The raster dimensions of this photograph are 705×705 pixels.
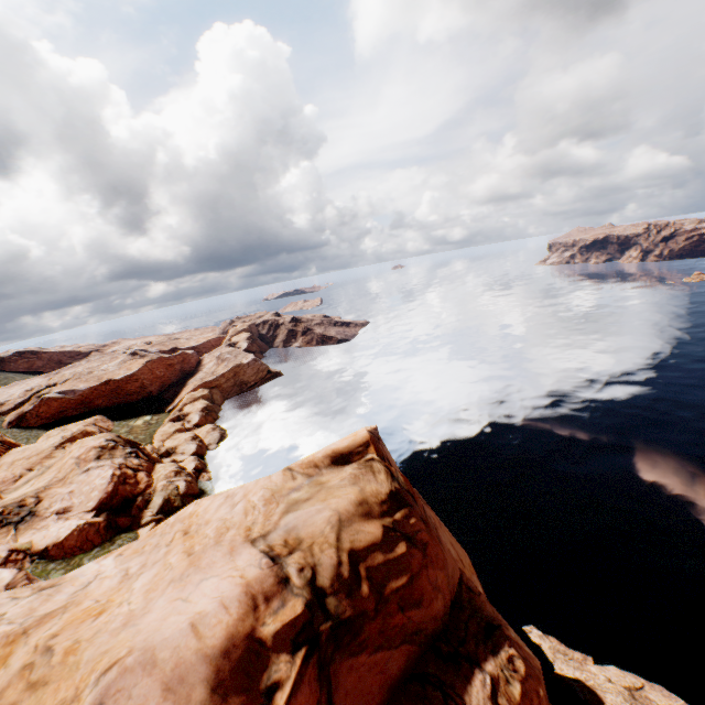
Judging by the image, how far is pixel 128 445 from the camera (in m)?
51.3

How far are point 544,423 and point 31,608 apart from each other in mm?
53902

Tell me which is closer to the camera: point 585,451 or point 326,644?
point 326,644

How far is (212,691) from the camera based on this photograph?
8094 mm

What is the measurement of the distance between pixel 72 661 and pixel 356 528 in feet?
26.8

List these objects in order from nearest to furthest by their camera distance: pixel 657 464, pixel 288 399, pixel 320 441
1. pixel 657 464
2. pixel 320 441
3. pixel 288 399

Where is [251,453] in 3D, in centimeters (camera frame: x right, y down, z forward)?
(-1626, 1626, 5688)

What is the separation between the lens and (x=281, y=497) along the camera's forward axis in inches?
555

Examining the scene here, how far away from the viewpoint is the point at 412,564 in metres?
12.2

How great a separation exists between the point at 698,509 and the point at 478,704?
118ft

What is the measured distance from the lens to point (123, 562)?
1257 cm

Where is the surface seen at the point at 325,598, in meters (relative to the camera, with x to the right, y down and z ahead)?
(-0.80, 7.29, 10.44)

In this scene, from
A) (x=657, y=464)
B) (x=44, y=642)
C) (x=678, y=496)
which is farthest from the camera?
(x=657, y=464)

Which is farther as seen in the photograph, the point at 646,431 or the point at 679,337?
the point at 679,337

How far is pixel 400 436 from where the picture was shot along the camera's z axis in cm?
5347

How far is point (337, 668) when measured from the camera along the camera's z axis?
973cm

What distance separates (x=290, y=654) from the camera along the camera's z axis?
9.02m

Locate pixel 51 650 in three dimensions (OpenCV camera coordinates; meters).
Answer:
(-7.39, 7.30, 8.64)

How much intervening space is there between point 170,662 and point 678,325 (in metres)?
101

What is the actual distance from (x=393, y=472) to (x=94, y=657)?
36.9 feet

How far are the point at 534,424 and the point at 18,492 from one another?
68.6 meters

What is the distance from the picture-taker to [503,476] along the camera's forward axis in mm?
41188
